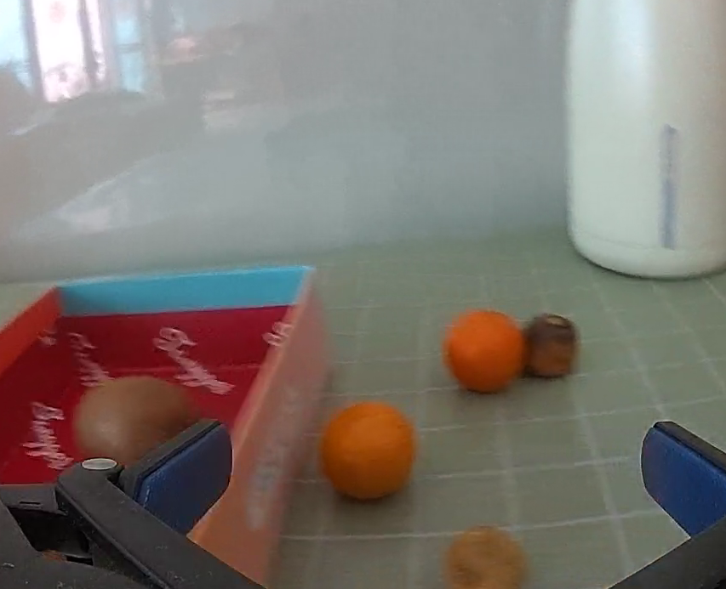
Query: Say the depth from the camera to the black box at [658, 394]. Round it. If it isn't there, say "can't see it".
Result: can't see it
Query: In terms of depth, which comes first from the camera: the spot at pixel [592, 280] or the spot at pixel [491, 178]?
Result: The spot at pixel [592, 280].
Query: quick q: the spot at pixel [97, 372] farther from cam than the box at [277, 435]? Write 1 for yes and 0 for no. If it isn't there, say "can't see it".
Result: 1
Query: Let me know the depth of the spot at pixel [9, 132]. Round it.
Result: 0.54m.
